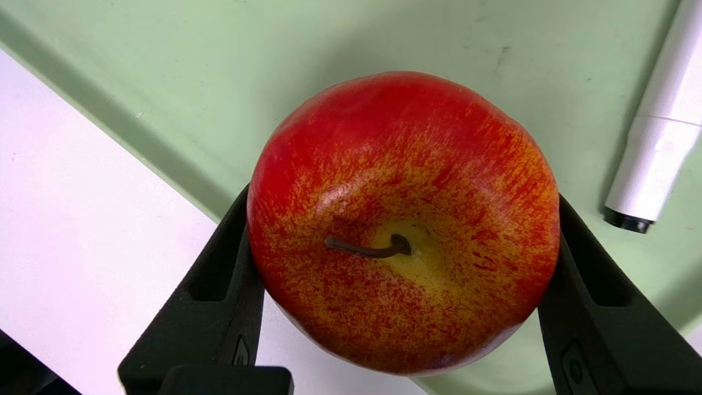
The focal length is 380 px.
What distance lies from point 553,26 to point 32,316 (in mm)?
275

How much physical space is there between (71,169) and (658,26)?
9.42 inches

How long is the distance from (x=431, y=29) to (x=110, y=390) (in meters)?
0.235

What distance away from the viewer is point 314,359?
0.557 feet

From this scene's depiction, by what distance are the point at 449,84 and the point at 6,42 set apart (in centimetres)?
19.3

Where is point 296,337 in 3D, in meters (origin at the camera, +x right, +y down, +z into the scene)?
(-0.024, 0.063, 0.169)

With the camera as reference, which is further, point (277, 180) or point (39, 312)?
point (39, 312)

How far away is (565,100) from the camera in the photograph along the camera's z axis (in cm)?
12.8

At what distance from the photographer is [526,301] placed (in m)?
0.077

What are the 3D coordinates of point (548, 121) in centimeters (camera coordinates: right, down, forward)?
(6.9, -2.7, 13.0)

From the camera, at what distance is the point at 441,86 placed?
75mm

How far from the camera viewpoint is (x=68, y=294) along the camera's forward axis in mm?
193

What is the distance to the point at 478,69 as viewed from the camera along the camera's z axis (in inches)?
5.18

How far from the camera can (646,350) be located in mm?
63

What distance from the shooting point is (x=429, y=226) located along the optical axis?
74 mm

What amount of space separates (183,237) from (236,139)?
0.175ft

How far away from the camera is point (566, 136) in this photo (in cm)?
13.0

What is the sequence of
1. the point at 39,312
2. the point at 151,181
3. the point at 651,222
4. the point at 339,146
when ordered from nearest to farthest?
the point at 339,146 → the point at 651,222 → the point at 151,181 → the point at 39,312

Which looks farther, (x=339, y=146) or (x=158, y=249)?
(x=158, y=249)

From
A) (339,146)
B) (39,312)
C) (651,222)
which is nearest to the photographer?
(339,146)

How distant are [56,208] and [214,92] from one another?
10.3 cm

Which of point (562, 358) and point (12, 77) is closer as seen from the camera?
point (562, 358)

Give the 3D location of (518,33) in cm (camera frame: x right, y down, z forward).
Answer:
(5.7, -5.6, 12.7)
